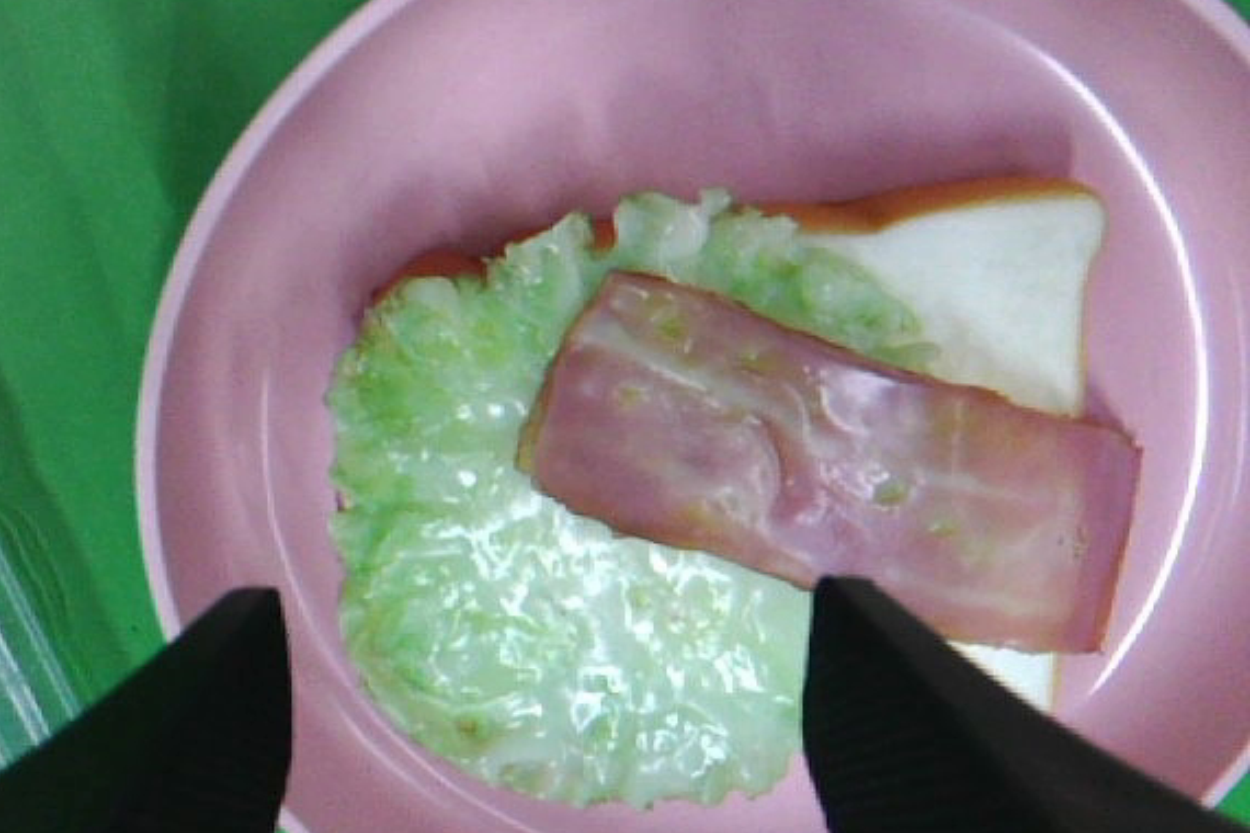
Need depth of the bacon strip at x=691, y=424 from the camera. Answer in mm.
180 mm
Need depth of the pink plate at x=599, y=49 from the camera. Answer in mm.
179 mm
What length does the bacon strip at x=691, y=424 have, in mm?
109 mm
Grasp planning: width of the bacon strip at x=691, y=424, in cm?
4.1 cm
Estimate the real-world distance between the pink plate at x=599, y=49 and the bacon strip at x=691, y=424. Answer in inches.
2.5 in
